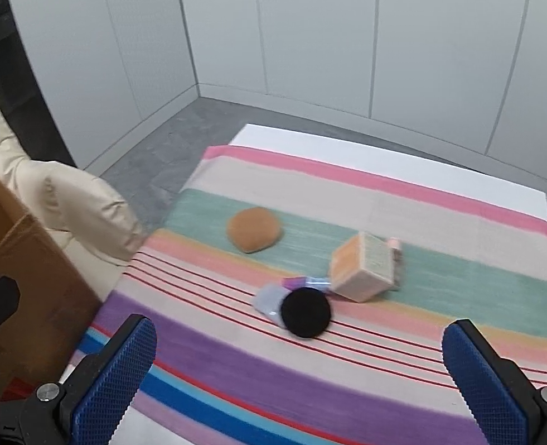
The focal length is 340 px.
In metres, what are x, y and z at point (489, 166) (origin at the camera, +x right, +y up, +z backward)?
(0.797, 0.208, -1.078)

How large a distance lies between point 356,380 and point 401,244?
0.597 ft

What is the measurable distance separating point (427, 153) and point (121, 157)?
127.3 centimetres

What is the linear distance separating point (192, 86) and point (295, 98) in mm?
573

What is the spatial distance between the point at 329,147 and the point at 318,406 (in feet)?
1.288

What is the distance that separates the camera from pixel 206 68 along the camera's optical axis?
1515 mm

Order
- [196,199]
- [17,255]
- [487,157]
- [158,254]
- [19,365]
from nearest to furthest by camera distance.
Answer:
[17,255] < [19,365] < [158,254] < [196,199] < [487,157]

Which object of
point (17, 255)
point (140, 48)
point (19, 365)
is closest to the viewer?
point (17, 255)

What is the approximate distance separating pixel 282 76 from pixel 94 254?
1.101 m

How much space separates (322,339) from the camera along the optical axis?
1.103 ft

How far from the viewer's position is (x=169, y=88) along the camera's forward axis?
1480 mm

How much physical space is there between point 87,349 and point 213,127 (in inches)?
49.20

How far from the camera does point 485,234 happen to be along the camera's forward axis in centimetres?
39.7

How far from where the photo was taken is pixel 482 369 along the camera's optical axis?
72mm

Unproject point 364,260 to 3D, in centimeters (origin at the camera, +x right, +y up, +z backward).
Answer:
(8.8, -3.7, -32.1)

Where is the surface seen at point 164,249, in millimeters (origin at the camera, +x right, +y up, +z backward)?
(-143, -36, -434)

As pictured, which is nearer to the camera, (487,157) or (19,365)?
(19,365)

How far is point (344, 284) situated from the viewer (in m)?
0.334

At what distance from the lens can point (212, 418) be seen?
11.43 inches

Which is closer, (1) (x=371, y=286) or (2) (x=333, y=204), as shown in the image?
(1) (x=371, y=286)

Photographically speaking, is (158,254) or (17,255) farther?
(158,254)

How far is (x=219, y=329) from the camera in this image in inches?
13.97

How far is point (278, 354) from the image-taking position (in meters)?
0.330
